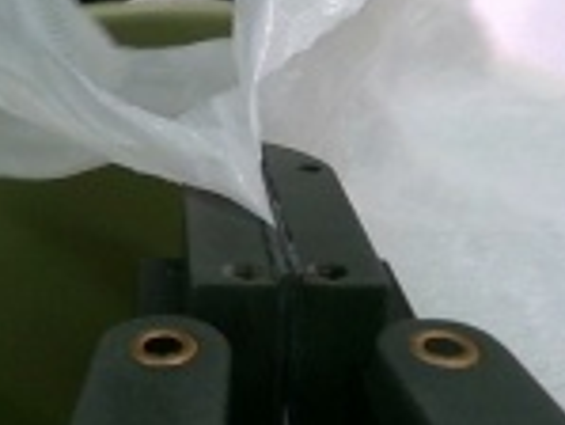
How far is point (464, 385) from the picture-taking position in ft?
0.223

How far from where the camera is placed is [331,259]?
8.3 cm

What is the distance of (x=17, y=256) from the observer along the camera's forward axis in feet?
0.694

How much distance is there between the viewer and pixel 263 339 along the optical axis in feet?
0.265

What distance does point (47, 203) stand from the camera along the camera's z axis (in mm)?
214

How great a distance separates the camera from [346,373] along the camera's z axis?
80 mm
